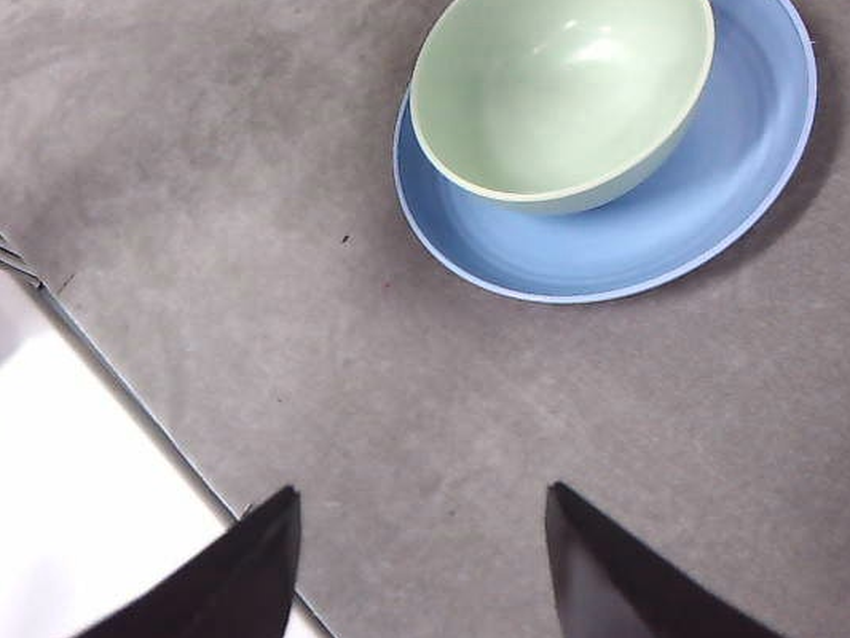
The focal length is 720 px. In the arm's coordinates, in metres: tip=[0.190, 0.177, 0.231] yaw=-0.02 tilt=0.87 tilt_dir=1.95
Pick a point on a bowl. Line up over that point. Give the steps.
Bowl: at (563, 77)
Where the gripper would land: (628, 592)
Offset right in the picture ≈ -0.003 m
Offset up in the picture ≈ 0.254 m
Picture right, in the arm's axes = (cos(yaw), sin(yaw)) = (cos(-0.02), sin(-0.02)) = (1.000, -0.020)
Picture up, in the arm's axes = (-sin(yaw), cos(yaw)) = (0.020, 1.000)
Move = offset right × picture right + offset up × picture up = -0.003 × (1.000, -0.020) + 0.254 × (0.020, 1.000) = (0.002, 0.254) m
Goal = tip + move = (0.190, 0.177) + (0.002, 0.254) = (0.192, 0.431) m
Distance to move = √(0.002² + 0.254²) = 0.254 m
Lined up to begin with (within 0.02 m)? 0.254 ≥ 0.02, so no
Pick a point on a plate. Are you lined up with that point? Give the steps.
Plate: at (692, 196)
Where the gripper would land: (628, 592)
Offset right in the picture ≈ 0.050 m
Offset up in the picture ≈ 0.173 m
Picture right, in the arm's axes = (cos(yaw), sin(yaw)) = (cos(-0.02), sin(-0.02)) = (1.000, -0.020)
Picture up, in the arm's axes = (-sin(yaw), cos(yaw)) = (0.020, 1.000)
Move = offset right × picture right + offset up × picture up = 0.050 × (1.000, -0.020) + 0.173 × (0.020, 1.000) = (0.053, 0.172) m
Goal = tip + move = (0.190, 0.177) + (0.053, 0.172) = (0.243, 0.349) m
Distance to move = √(0.053² + 0.172²) = 0.180 m
Lined up (within 0.02 m)? 0.180 ≥ 0.02, so no
